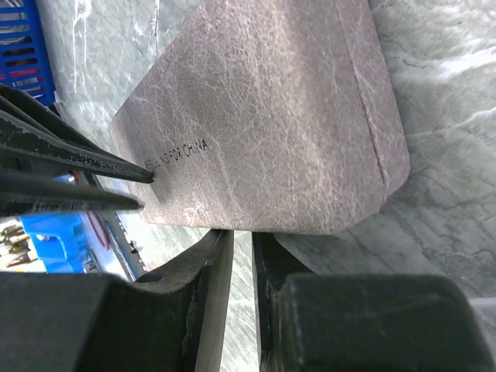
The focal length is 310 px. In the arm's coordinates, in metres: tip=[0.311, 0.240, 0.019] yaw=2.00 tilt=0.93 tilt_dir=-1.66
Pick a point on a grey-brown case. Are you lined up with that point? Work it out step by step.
Grey-brown case: at (264, 124)
Spot straight below the gripper: (253, 217)
Error right in the picture: about 0.047 m
Error up in the picture: about 0.063 m
Picture right, in the arm's axes = (cos(yaw), sin(yaw)) = (cos(2.00), sin(2.00)) = (-0.416, 0.909)
Picture up, in the arm's axes = (-sin(yaw), cos(yaw)) = (-0.909, -0.416)
Move = error right * picture right + error up * picture up = 0.047 * (-0.416, 0.909) + 0.063 * (-0.909, -0.416) = (-0.077, 0.017) m
Goal = tip + move = (0.311, 0.240) + (-0.077, 0.017) = (0.234, 0.257) m
Distance to move = sqrt((-0.077)^2 + 0.017^2) = 0.079 m
Lined up (within 0.02 m)? 0.079 >= 0.02, so no
